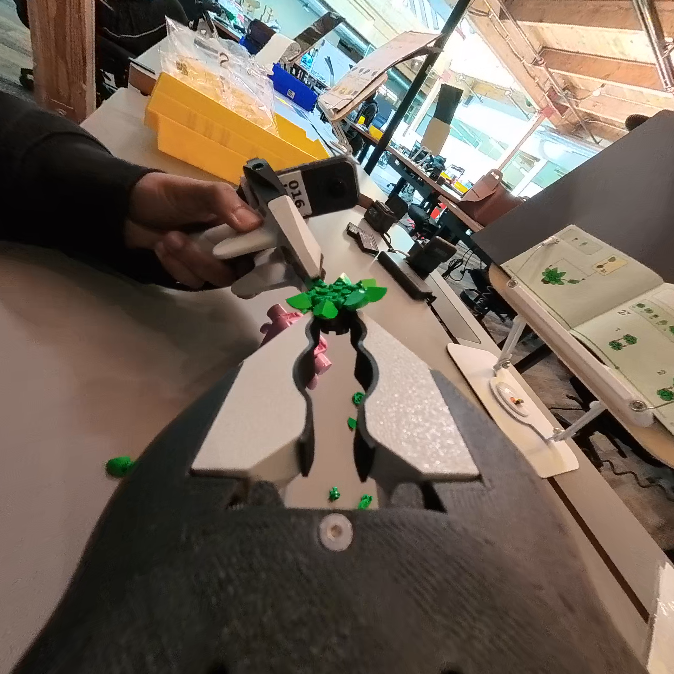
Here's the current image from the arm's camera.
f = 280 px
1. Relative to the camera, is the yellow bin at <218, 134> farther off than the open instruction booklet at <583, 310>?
yep
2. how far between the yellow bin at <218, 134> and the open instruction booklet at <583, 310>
about 22.1 inches
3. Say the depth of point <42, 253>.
about 9.1 inches
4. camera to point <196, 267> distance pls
about 8.5 inches
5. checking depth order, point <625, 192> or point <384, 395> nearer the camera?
point <384, 395>
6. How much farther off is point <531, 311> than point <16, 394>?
about 8.1 inches
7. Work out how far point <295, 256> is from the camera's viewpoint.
about 6.1 inches
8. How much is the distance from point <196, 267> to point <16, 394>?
about 5.0 inches
